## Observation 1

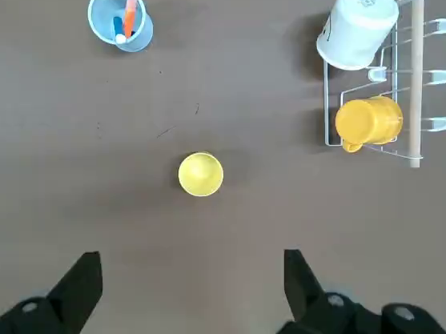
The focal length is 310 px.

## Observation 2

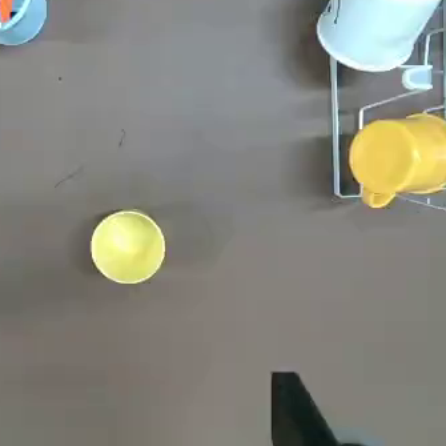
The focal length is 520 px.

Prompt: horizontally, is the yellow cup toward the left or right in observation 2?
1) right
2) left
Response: 2

